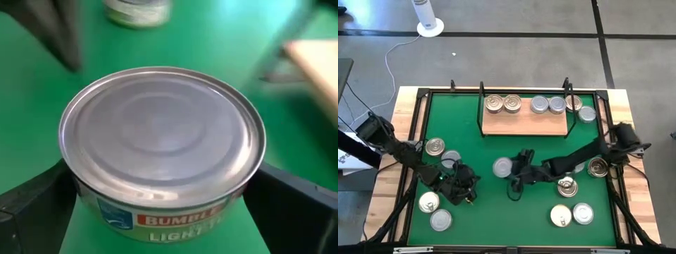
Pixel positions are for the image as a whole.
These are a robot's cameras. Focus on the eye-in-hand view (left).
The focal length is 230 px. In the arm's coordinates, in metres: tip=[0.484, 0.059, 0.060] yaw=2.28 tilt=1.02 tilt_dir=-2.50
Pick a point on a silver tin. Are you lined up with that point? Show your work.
Silver tin: at (160, 147)
Where the gripper would land if it went straight down: (158, 166)
Error right in the image ~ -0.004 m
Error up in the image ~ -0.005 m (measured parallel to the ground, though from here the point appears above the landing spot)
Image right, in the arm's axes = (cos(yaw), sin(yaw)) = (cos(2.28), sin(2.28)) = (-0.651, 0.759)
Image up, in the arm's axes = (-sin(yaw), cos(yaw)) = (-0.759, -0.651)
Move = error right * image right + error up * image up = -0.004 * (-0.651, 0.759) + (-0.005) * (-0.759, -0.651) = (0.006, 0.000) m
New position = tip + move = (0.484, 0.059) + (0.006, 0.000) = (0.490, 0.059) m
Length of the move = sqrt(0.006**2 + 0.000**2) = 0.006 m
Lined up (within 0.02 m)? 0.006 < 0.02, so yes
